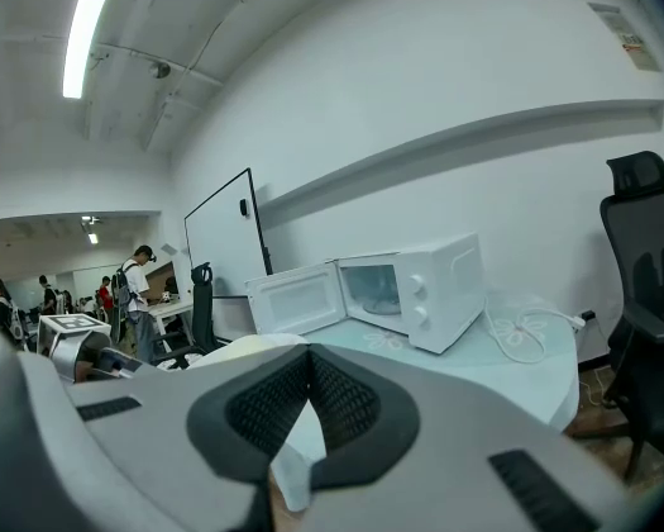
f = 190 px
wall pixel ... x=444, y=112
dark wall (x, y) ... Not visible.
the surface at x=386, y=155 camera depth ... 92.2 cm.
